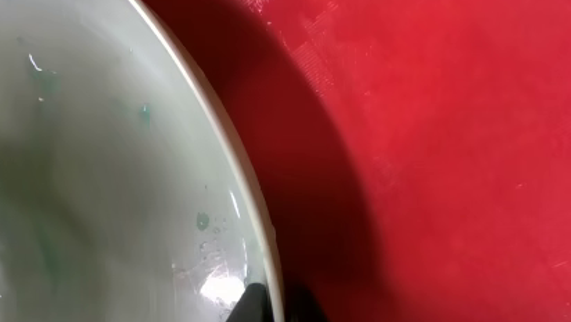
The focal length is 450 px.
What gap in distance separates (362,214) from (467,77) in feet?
0.11

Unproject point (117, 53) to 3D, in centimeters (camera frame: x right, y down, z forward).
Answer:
(-3.8, -2.4, 9.9)

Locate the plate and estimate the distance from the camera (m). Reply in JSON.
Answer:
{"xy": [47, 168], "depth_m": 0.116}

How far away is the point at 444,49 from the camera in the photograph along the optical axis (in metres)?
0.08

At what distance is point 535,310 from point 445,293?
0.01 m

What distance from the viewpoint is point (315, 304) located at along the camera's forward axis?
3.21 inches

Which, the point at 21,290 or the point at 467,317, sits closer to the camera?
the point at 467,317

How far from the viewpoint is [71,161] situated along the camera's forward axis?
11.2 cm

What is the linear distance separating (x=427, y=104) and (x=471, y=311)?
4.0 cm

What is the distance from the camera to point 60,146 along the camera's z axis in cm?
11.2

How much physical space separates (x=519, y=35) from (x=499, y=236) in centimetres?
3.5

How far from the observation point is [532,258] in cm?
8.0

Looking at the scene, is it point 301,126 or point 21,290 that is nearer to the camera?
point 301,126

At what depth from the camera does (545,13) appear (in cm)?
7.1

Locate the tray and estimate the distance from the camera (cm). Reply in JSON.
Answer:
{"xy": [505, 99], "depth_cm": 7.6}

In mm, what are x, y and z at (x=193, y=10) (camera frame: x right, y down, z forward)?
(-19, -32, 92)

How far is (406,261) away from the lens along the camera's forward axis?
89mm

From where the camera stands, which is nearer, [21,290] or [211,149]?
[211,149]

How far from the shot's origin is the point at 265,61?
9.0 centimetres
